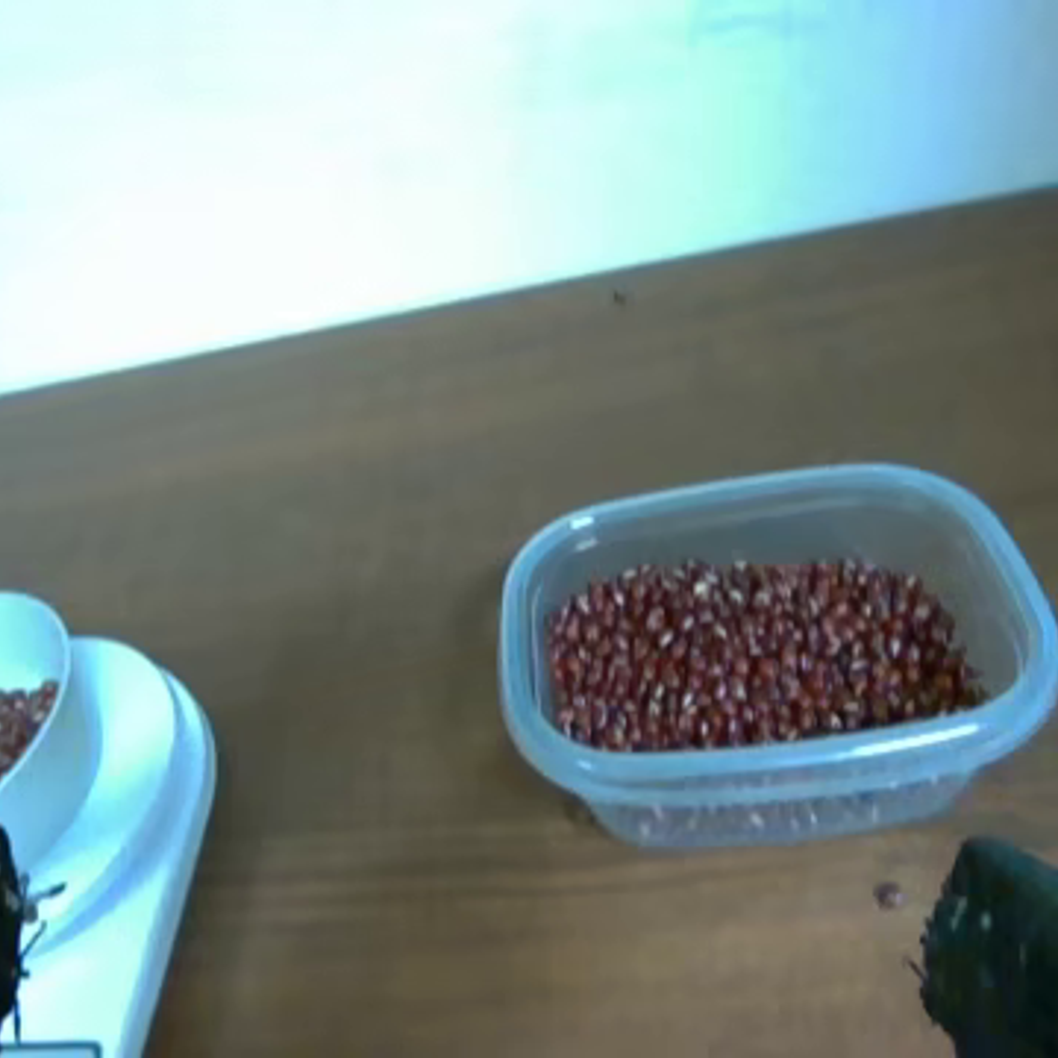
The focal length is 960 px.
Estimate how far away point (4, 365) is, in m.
0.67
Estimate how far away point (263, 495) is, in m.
0.52
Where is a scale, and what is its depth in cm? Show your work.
Location: (121, 856)
Edge pixels: (53, 846), (192, 871)
Apparent size = √((192 − 53)² + (871 − 846)²) = 141 px
Physical size ≈ 4.8 cm
Depth = focal length × physical size / apparent size = 960 × 4.8 / 141 = 32.7 cm
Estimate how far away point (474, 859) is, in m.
0.34
